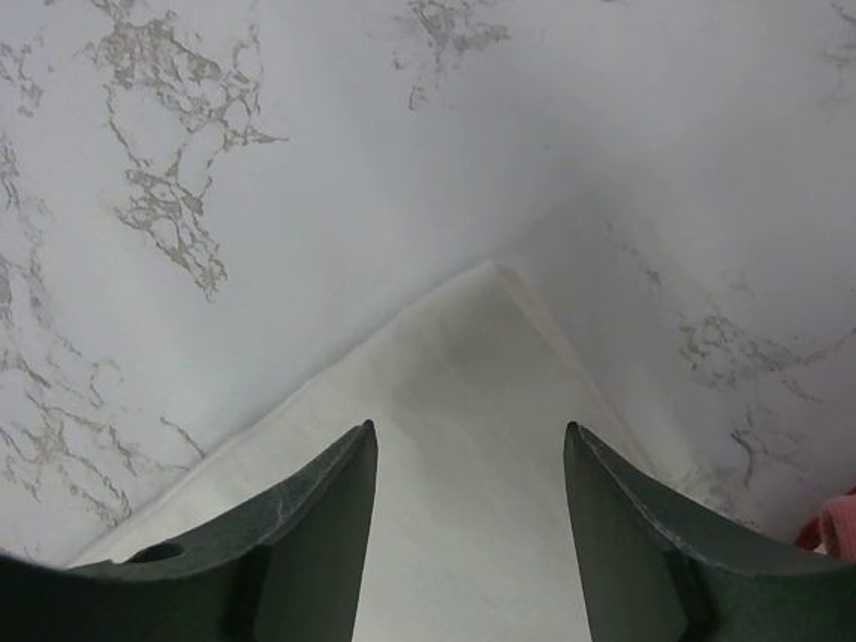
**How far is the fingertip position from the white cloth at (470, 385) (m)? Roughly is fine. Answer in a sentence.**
The straight-line distance between the gripper tips and the white cloth is 0.02 metres.

